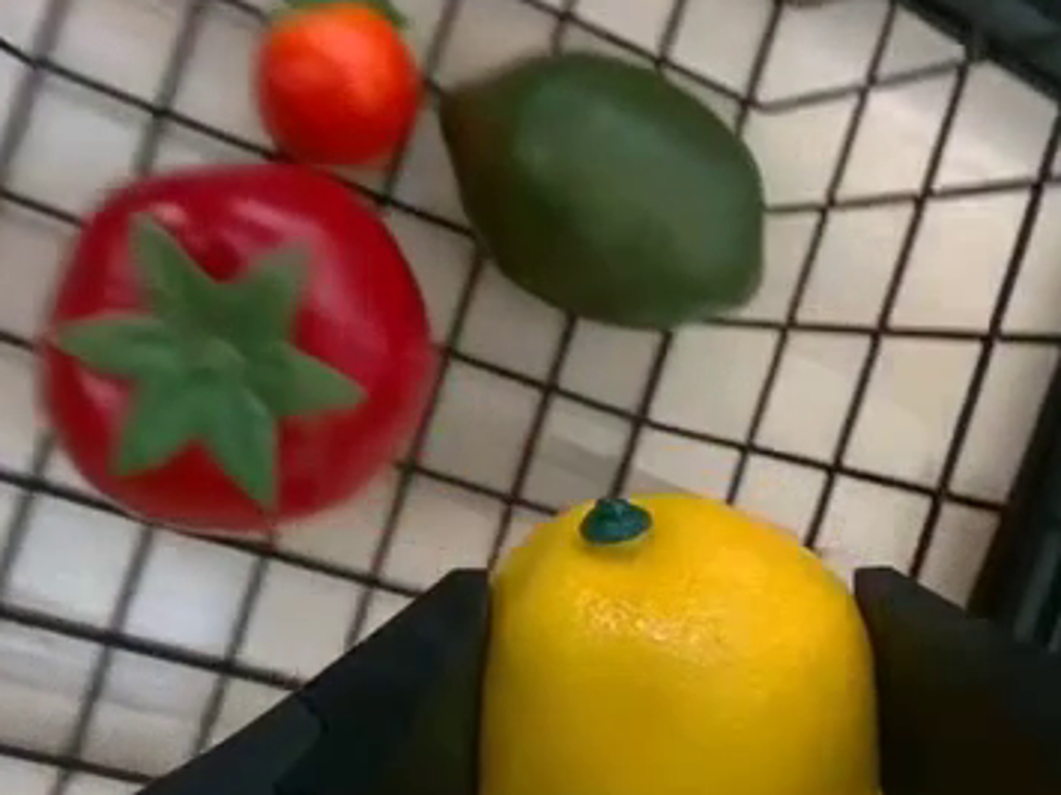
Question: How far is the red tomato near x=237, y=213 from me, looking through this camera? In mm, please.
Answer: The camera is 164 mm from the red tomato near x=237, y=213.

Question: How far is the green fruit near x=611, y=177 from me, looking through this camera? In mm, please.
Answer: The camera is 188 mm from the green fruit near x=611, y=177.

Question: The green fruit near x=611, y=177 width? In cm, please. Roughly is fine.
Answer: I'd estimate 6 cm.

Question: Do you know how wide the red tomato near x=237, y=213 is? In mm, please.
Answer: I'd put it at 64 mm.

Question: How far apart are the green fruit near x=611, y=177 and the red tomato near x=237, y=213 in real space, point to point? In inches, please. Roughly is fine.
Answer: About 3 in apart.

